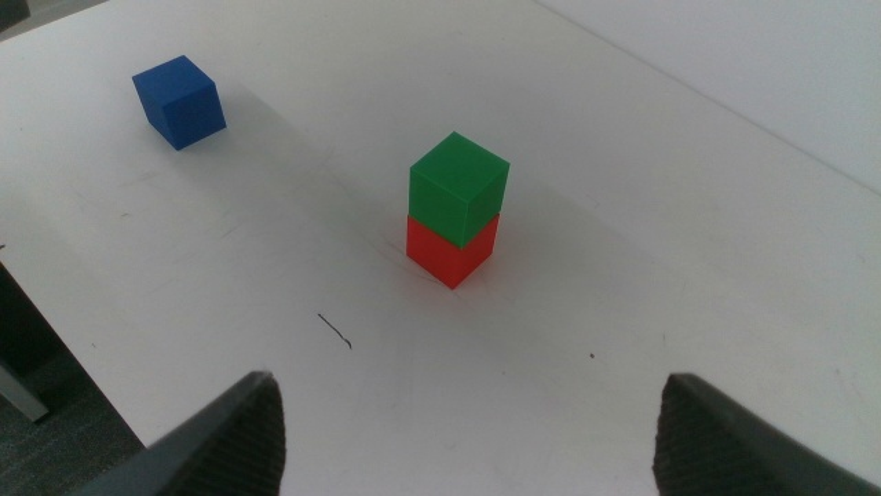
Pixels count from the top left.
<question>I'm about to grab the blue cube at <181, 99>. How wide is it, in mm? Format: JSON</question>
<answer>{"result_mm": 66}</answer>
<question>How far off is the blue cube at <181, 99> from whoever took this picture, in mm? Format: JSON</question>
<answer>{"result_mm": 521}</answer>
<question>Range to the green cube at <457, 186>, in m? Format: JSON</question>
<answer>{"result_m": 0.408}</answer>
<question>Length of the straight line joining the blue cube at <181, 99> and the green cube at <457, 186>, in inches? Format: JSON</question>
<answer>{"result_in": 10.5}</answer>
